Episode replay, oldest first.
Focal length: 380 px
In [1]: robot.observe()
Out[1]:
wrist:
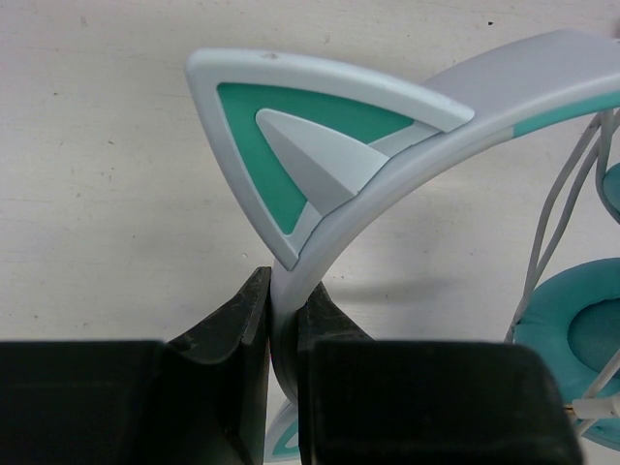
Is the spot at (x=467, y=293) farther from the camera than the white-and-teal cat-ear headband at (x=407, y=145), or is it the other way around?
The spot at (x=467, y=293)
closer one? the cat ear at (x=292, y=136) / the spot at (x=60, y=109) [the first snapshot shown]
The cat ear at (x=292, y=136)
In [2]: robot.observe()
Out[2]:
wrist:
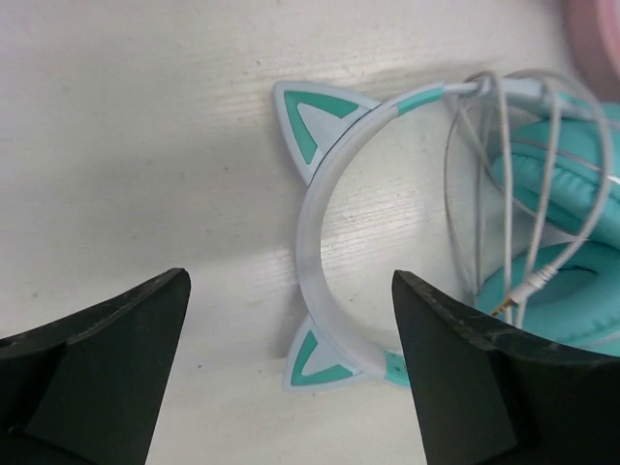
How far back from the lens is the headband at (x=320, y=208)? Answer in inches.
8.2 in
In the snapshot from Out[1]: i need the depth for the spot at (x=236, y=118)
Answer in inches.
2.9 in
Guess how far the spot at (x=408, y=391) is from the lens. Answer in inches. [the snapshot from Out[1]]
1.2 in
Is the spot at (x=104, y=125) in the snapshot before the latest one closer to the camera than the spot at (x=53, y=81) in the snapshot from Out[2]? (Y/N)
N
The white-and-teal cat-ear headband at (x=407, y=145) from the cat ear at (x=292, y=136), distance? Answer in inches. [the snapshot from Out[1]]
0.9 in
